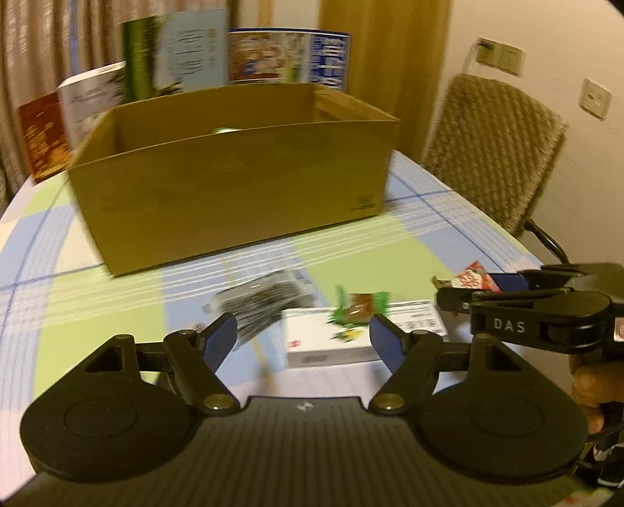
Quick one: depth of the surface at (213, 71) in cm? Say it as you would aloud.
forty-seven centimetres
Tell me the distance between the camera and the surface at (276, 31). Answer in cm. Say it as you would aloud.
forty-nine centimetres
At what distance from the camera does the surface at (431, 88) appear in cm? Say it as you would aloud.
eighty-six centimetres
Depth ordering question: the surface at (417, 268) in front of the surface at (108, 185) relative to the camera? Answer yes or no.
no
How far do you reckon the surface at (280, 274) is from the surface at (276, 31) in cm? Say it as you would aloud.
fifty-three centimetres
